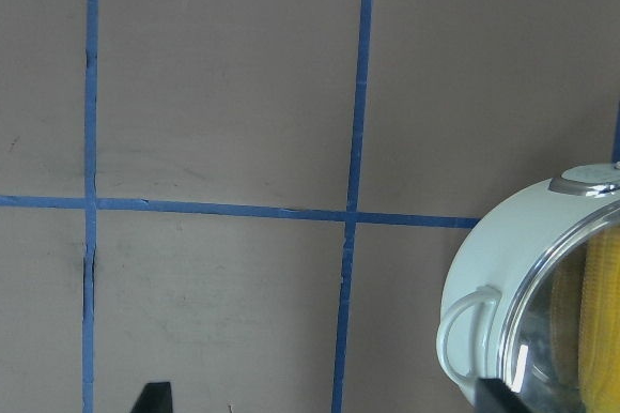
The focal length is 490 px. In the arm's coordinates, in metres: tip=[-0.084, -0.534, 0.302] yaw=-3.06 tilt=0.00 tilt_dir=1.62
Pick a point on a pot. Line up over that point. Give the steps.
Pot: pixel (493, 265)
Spot straight below the gripper: (294, 240)
Gap right in the picture ≈ 0.145 m
Gap up in the picture ≈ -0.006 m
Picture right, in the arm's axes = (cos(yaw), sin(yaw)) = (cos(-3.06), sin(-3.06)) = (-0.997, -0.082)
Picture up, in the arm's axes = (-sin(yaw), cos(yaw)) = (0.082, -0.997)
Move = gap right × picture right + gap up × picture up = 0.145 × (-0.997, -0.082) + (-0.006) × (0.082, -0.997) = (-0.145, -0.006) m
Goal = tip + move = (-0.084, -0.534) + (-0.145, -0.006) = (-0.229, -0.540) m
Length of the move = √((-0.145)² + (-0.006)²) = 0.145 m
Lined up already (within 0.02 m)? 0.145 ≥ 0.02, so no
